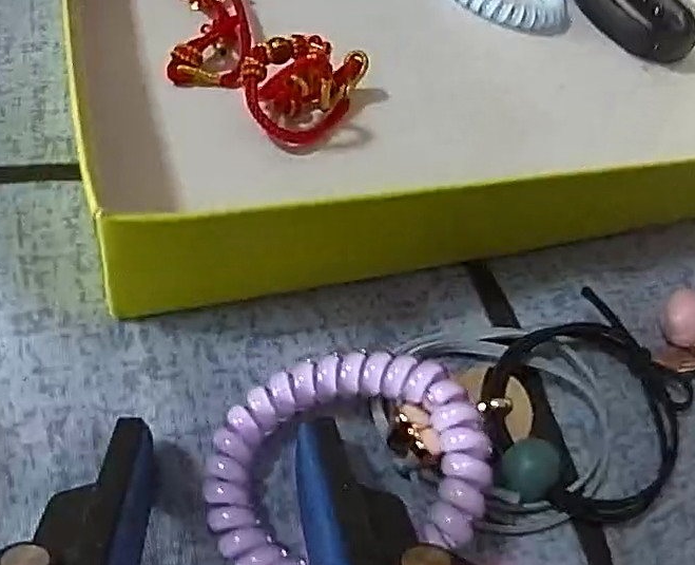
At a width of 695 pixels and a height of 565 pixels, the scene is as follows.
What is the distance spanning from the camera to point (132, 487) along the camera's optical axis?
0.314 ft

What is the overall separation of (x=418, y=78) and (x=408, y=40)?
21mm

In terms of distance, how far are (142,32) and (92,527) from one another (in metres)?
0.159

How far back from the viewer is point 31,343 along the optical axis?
4.92 inches

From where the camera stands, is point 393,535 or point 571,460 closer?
point 393,535

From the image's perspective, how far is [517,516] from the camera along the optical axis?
126mm

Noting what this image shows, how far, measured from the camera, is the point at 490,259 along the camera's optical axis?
16.3 cm

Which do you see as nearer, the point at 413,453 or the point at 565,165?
the point at 413,453

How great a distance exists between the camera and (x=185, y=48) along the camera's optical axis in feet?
0.565

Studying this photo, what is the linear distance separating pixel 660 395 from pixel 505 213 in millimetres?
62

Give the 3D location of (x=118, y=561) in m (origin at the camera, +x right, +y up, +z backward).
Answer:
(-0.030, -0.039, -0.079)

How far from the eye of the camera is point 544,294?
16.1 centimetres

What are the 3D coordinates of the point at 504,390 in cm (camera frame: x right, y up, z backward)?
(3.6, -2.4, -14.1)

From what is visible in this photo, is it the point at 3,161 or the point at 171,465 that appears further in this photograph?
the point at 3,161

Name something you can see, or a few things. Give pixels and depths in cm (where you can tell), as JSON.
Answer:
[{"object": "purple coil band", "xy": [351, 375]}, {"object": "black band", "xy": [633, 17]}, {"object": "red cord bracelet", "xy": [269, 62]}, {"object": "yellow-green tray", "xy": [443, 221], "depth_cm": 13.6}]

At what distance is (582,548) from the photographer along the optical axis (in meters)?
0.124

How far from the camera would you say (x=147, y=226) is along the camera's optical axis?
10.9cm

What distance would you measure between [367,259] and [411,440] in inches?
1.57
